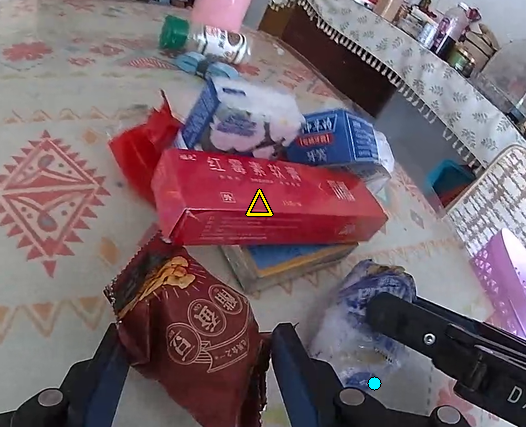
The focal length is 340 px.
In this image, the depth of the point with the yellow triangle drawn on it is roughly 15 centimetres.
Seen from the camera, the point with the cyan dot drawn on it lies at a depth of 15 centimetres.
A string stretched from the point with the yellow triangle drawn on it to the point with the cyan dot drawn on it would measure 11 centimetres.
